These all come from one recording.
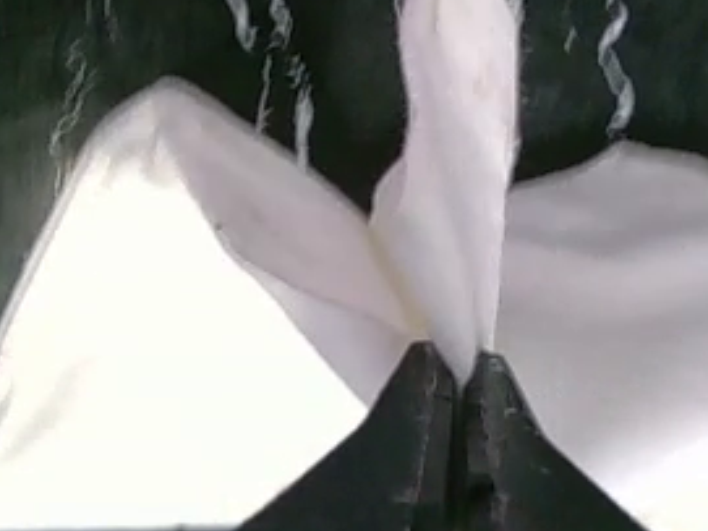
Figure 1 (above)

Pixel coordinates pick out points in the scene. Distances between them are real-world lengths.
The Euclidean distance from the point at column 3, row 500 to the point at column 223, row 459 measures 0.061 meters.
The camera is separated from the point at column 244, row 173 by 0.274 meters.
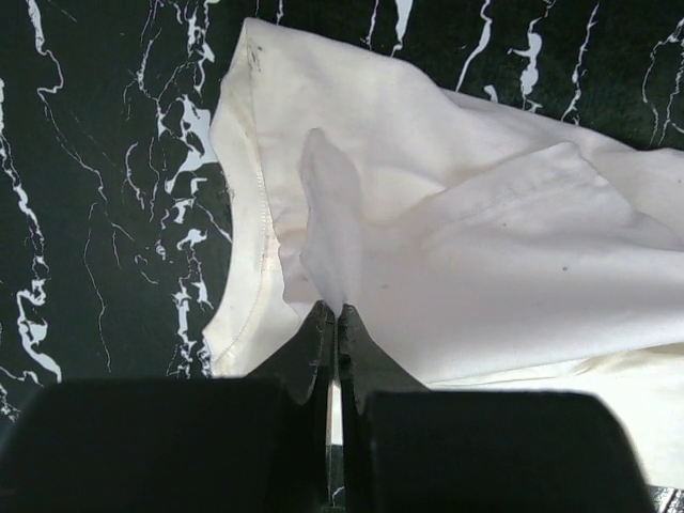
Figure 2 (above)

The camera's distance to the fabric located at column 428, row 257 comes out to 0.221 meters.
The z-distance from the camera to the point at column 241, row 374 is 0.292 meters.
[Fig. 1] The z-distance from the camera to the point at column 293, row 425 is 0.289 meters.
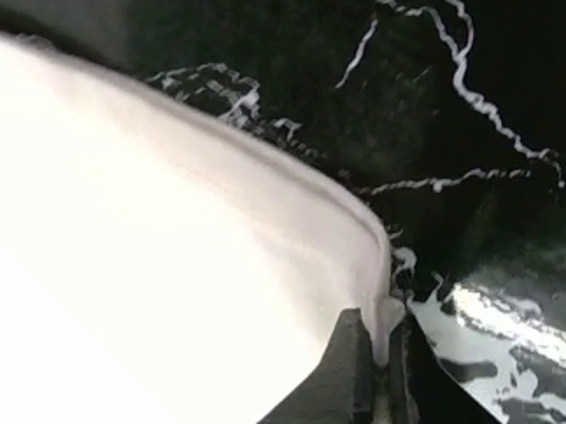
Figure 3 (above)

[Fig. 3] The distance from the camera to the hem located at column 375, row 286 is 0.149 meters.
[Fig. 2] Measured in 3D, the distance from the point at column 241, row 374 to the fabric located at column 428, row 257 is 0.159 meters.
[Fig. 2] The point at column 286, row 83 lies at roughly 0.215 meters from the camera.
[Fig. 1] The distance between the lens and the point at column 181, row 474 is 0.296 meters.
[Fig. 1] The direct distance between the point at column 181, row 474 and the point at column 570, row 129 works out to 0.147 meters.
